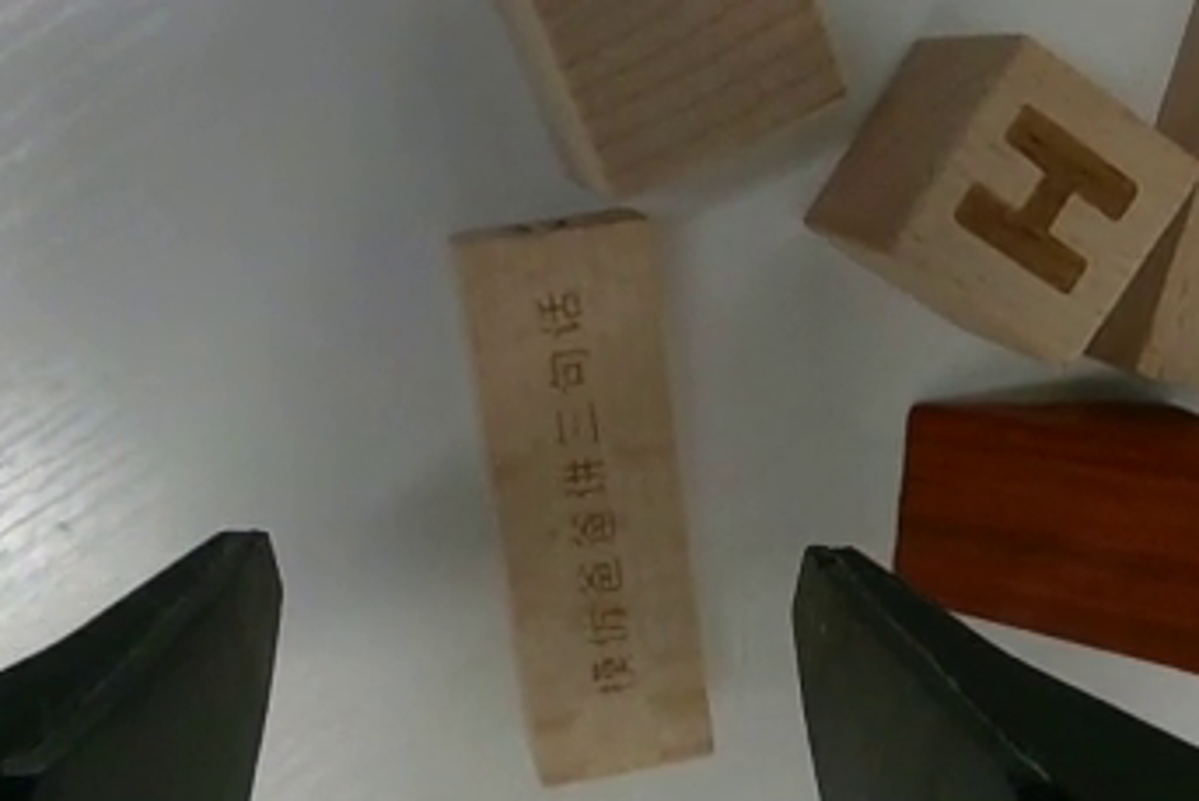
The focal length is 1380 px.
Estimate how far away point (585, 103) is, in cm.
15.1
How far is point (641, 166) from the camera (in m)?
0.15
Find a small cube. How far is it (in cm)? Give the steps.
Pixel: (998, 187)
Endpoints: (879, 108), (1135, 272)
Apparent span = sqrt((1135 - 879)^2 + (272 - 108)^2) = 304 px
True span ≈ 3.8 cm
Distance from the camera = focal length * true span / apparent span = 1380 * 3.8 / 304 = 17.2 cm
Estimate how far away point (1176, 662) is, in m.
0.18
